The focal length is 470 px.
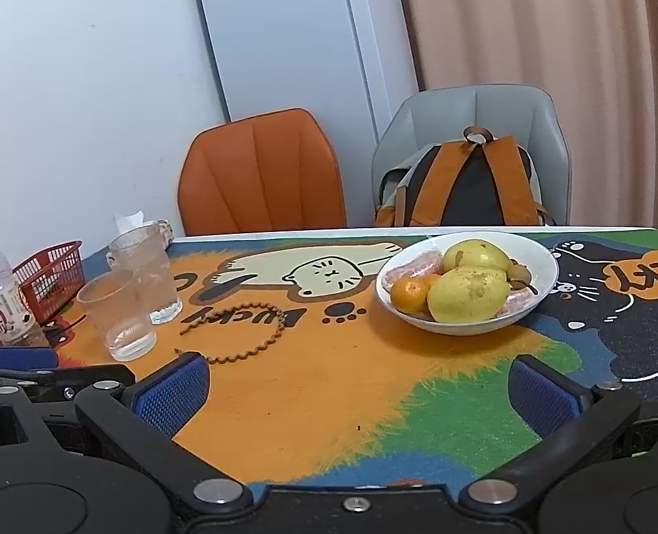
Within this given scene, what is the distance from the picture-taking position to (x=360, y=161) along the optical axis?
1.351 metres

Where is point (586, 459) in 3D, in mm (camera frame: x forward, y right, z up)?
(63, 41, -32)

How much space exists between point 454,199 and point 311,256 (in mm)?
354

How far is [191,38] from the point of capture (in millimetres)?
1303

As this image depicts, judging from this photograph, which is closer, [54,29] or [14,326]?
[14,326]

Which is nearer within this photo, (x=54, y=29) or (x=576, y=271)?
(x=576, y=271)

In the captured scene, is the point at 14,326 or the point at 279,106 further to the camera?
the point at 279,106

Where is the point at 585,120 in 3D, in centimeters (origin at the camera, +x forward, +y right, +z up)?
(141.6, 90.5, 51.4)

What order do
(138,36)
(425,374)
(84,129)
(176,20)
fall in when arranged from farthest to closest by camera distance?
(176,20) > (138,36) > (84,129) > (425,374)

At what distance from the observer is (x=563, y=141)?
33.29 inches

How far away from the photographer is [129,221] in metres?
0.886

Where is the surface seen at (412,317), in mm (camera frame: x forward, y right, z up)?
(469, 84, -52)

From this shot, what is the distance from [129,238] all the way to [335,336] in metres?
0.319

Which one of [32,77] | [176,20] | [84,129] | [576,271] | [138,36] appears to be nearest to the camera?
[576,271]

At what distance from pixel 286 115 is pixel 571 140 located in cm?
100.8

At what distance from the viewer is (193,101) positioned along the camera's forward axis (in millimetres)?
1341

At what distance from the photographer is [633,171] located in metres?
1.436

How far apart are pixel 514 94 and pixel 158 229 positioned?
0.800m

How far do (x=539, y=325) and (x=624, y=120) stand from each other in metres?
1.371

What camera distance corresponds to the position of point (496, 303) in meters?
0.419

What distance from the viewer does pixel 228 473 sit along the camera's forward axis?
0.371m

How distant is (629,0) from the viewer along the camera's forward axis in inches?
44.64

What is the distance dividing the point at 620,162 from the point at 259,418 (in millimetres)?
1599
